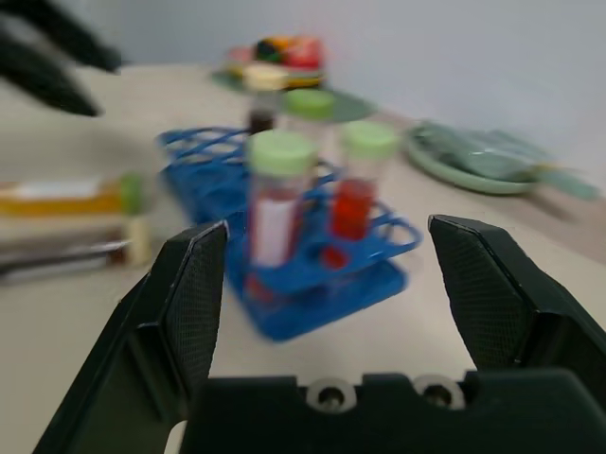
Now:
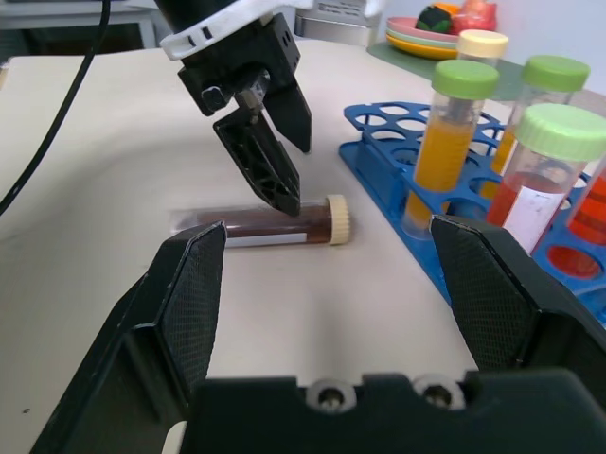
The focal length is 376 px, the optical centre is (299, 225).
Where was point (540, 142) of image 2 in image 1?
[261, 161]
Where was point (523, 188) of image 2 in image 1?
[261, 199]
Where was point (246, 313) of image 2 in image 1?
[30, 342]
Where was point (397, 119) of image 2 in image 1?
[208, 143]
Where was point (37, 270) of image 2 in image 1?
out of view
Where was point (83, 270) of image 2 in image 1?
out of view
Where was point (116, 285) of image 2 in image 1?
out of view
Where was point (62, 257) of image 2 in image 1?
out of view
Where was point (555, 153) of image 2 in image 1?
[271, 170]
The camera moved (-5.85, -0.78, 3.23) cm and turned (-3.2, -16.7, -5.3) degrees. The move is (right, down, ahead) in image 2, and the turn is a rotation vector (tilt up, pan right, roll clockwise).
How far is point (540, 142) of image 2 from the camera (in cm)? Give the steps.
In image 1: (261, 161)
Lens distortion: small
Corrected for the turn = (261, 161) rotated by (3.2, 16.7, 5.3) degrees = (379, 140)
Shift in x = 379 − 540 = -161 px
Pixels from centre = 379 − 299 = 80 px
Depth = (focal length × move right − pixels from centre × move ahead) ÷ shift = (376 × (-5.85) − 80 × 3.23) ÷ (-161) = (-2199.6 − 258.4) ÷ (-161) = -2458 ÷ (-161) = 15.3 cm
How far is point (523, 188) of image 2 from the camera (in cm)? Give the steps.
In image 1: (261, 199)
Lens distortion: small
Corrected for the turn = (261, 199) rotated by (3.2, 16.7, 5.3) degrees = (375, 179)
Shift in x = 375 − 523 = -148 px
Pixels from centre = 375 − 299 = 76 px
Depth = (focal length × move right − pixels from centre × move ahead) ÷ shift = (376 × (-5.85) − 76 × 3.23) ÷ (-148) = (-2199.6 − 245.48) ÷ (-148) = -2445.08 ÷ (-148) = 16.5 cm
